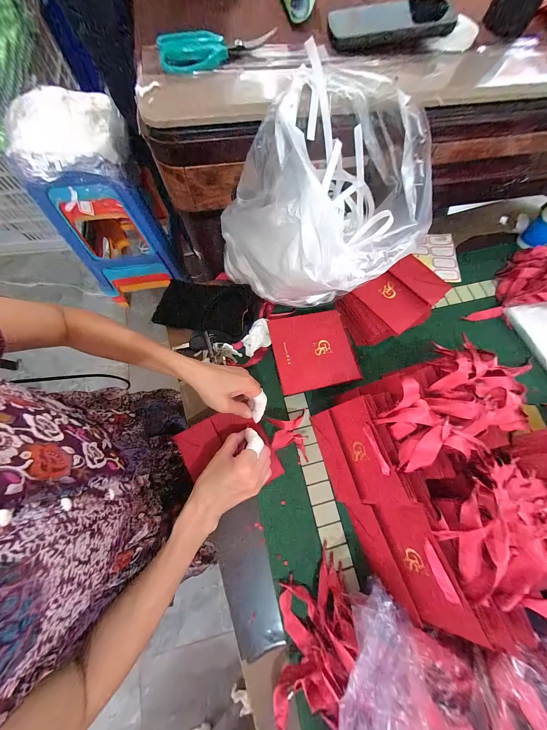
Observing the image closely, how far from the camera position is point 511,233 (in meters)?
0.557

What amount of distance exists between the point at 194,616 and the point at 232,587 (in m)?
0.588

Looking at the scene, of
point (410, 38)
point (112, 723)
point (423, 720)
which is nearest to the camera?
point (423, 720)

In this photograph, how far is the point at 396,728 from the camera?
239mm

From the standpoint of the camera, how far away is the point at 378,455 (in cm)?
30.4

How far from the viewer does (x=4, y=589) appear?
0.561ft

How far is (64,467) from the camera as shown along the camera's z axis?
235 mm

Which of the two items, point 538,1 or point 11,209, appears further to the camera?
point 11,209

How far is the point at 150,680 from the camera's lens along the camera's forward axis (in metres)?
0.659

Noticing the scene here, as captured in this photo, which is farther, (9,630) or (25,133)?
(25,133)

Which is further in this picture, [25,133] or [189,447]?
[25,133]

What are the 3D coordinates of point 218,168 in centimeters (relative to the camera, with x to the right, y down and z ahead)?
(-7.7, -27.3, 32.7)

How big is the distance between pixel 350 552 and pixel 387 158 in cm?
57.2

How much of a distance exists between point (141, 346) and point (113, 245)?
1.066m

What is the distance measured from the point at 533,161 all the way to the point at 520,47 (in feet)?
0.512

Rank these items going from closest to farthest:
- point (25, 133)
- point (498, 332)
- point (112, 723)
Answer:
point (498, 332), point (25, 133), point (112, 723)

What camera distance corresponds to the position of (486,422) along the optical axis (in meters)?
0.315

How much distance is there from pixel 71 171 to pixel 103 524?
0.791m

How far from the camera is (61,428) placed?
25.0cm

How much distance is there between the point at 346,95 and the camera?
293 mm

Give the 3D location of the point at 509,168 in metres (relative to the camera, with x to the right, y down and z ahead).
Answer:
(0.408, -0.340, 0.405)

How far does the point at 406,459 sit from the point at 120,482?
0.360 m

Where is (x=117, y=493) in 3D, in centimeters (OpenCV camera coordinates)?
(-19.3, 15.9, 29.0)
